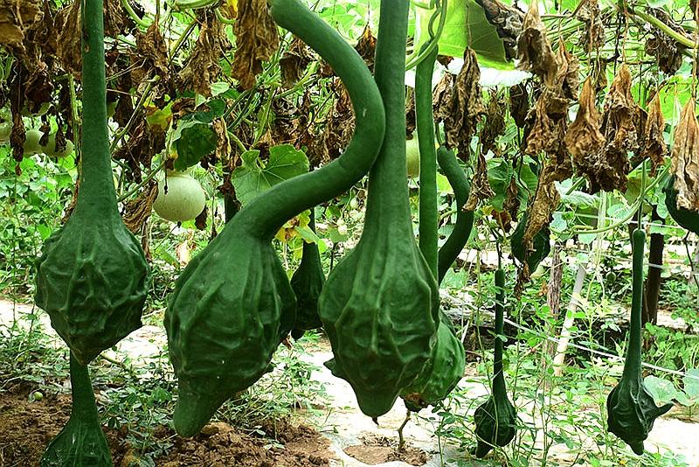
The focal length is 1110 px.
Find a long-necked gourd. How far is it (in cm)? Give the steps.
Pixel: (447, 338)
Opposite edges: (426, 45), (437, 401)
Size in the image = √((437 − 426)² + (401 − 45)²) = 356 px
Real size ≈ 48.5 cm
Depth = focal length × real size / size in the image = 1110 × 48.5 / 356 = 151.2 cm
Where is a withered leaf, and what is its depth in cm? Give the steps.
Pixel: (464, 106)
Opposite edges: (459, 156), (472, 50)
Size in the image = √((472 − 459)² + (156 − 50)²) = 107 px
Real size ≈ 16.1 cm
Depth = focal length × real size / size in the image = 1110 × 16.1 / 107 = 167.0 cm
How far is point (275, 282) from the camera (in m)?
1.33
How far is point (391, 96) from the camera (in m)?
1.28
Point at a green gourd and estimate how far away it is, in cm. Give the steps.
Pixel: (631, 385)
Opposite edges: (634, 451), (638, 229)
Size in the image = √((638 − 634)² + (451 − 229)²) = 222 px
Real size ≈ 48.6 cm
Depth = focal length × real size / size in the image = 1110 × 48.6 / 222 = 243.0 cm
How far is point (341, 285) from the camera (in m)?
1.29
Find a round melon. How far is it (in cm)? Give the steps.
Pixel: (179, 198)
Opposite edges: (153, 208), (203, 189)
Size in the image = √((203 − 153)² + (208 − 189)²) = 53 px
Real size ≈ 13.3 cm
Depth = focal length × real size / size in the image = 1110 × 13.3 / 53 = 278.5 cm
